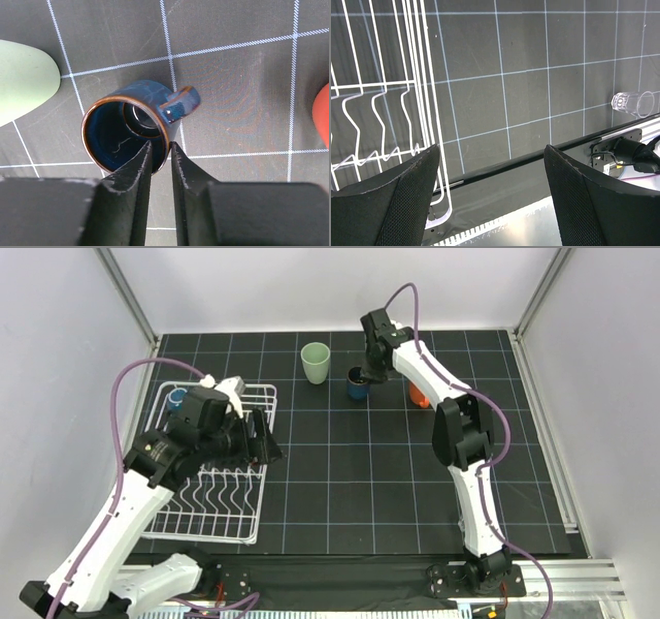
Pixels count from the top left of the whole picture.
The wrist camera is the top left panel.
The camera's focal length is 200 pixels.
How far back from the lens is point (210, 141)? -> Approximately 21.1 centimeters.
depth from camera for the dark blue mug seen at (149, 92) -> Its depth is about 15.1 centimeters.
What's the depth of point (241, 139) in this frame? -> The depth is 20.3 centimeters.
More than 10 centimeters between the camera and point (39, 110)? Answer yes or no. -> Yes
